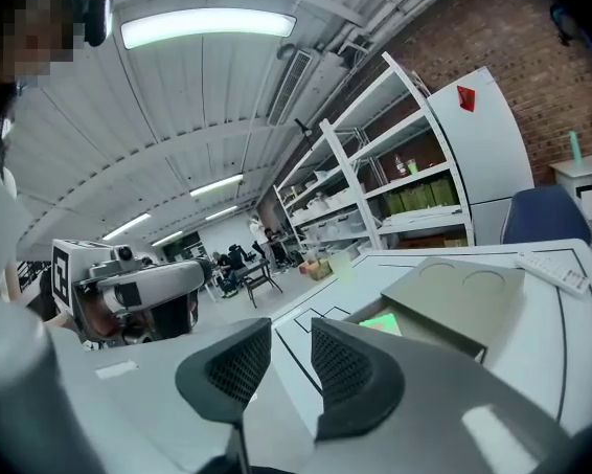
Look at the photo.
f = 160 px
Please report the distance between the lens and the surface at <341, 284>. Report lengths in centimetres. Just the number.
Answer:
54.8
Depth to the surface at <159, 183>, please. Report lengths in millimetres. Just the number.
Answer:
2485
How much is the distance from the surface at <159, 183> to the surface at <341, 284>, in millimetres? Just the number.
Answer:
3716
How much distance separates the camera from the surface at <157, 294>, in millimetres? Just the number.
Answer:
99
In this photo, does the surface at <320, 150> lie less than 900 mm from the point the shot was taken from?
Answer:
Nope.
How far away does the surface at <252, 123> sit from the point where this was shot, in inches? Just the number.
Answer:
85.3
